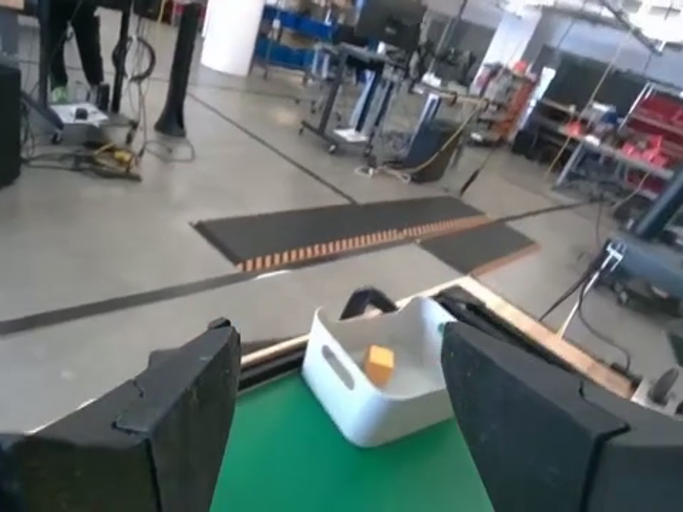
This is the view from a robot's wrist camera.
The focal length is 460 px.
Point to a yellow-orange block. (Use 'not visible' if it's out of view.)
column 379, row 361

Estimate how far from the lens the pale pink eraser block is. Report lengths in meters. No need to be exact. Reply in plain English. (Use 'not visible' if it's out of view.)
not visible

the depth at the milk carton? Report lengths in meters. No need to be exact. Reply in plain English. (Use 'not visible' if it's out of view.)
not visible

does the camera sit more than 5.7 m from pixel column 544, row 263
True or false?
false

